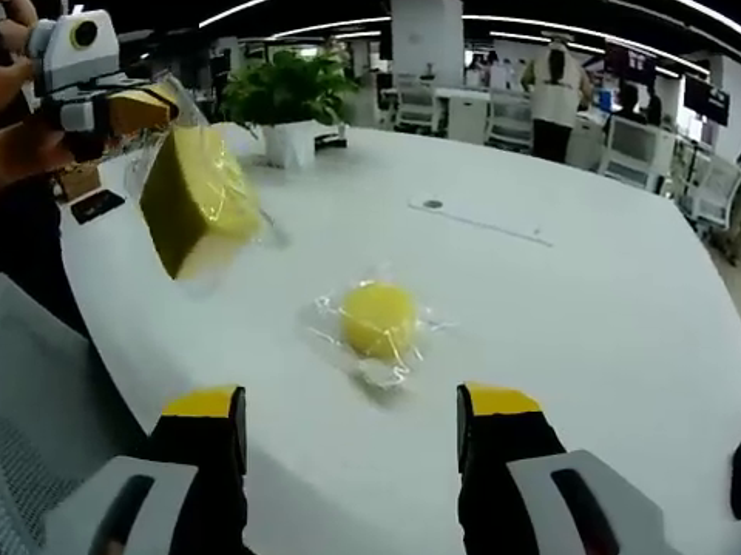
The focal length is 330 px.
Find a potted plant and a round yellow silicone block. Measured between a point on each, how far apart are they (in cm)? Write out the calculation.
Potted plant: pixel (294, 93), depth ≈ 74.4 cm
Round yellow silicone block: pixel (375, 312), depth ≈ 31.9 cm
Difference across the image ≈ 47.4 cm
Depth difference = 74.4 - 31.9 = 42.5 cm
Distance = sqrt(difference across the image^2 + depth difference^2) = sqrt(47.4^2 + 42.5^2) = 63.7 cm
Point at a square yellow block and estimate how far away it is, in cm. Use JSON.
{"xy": [198, 196], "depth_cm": 15.6}
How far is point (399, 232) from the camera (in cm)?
53.9
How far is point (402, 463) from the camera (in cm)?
21.5
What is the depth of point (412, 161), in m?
0.89
